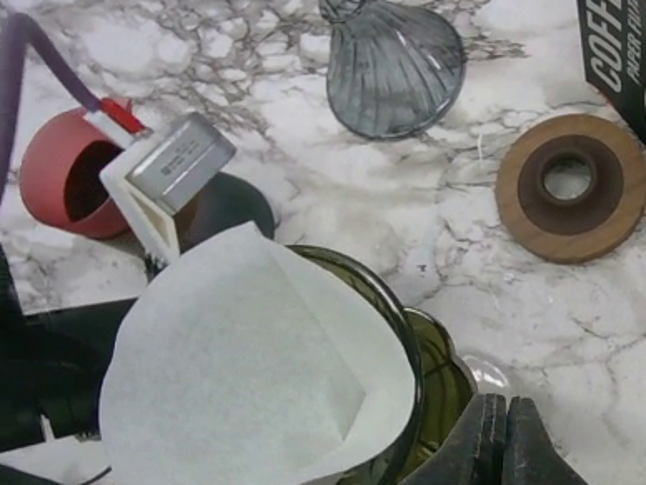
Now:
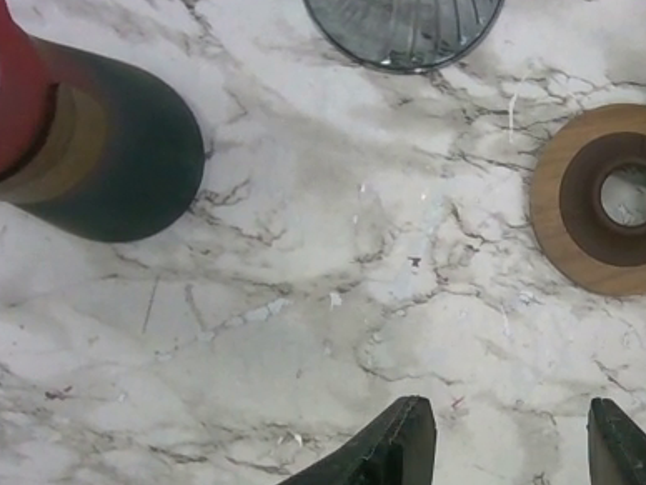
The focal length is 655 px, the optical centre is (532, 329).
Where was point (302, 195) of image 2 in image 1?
[340, 238]
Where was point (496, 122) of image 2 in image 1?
[470, 156]
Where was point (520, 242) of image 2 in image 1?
[498, 237]
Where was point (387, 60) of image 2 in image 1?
[388, 133]
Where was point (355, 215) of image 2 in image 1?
[377, 244]
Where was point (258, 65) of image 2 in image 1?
[306, 158]
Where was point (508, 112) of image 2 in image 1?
[477, 147]
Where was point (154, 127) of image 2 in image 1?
[234, 202]
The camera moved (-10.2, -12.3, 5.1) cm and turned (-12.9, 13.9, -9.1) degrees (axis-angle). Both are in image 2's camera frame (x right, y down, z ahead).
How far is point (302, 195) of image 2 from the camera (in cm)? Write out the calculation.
Match in image 1: (340, 238)
Lens distortion: small
Corrected for the turn = (340, 238) rotated by (12.9, -13.9, 9.1) degrees = (163, 10)
Disparity in y = 10 - 195 = -185 px
Pixels from centre = 10 - 329 = -319 px
Depth = (focal length * move down - pixels from centre * move ahead) / disparity = (655 * (-12.3) - (-319) * 5.1) / (-185) = (-8056.5 - (-1626.9)) / (-185) = -6429.6 / (-185) = 34.8 cm
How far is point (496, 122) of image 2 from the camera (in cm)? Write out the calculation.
Match in image 1: (470, 156)
Lens distortion: small
Corrected for the turn = (470, 156) rotated by (12.9, -13.9, 9.1) degrees = (334, -52)
Disparity in y = -52 - 122 = -174 px
Pixels from centre = -52 - 329 = -381 px
Depth = (focal length * move down - pixels from centre * move ahead) / disparity = (655 * (-12.3) - (-381) * 5.1) / (-174) = (-8056.5 - (-1943.1)) / (-174) = -6113.4 / (-174) = 35.1 cm
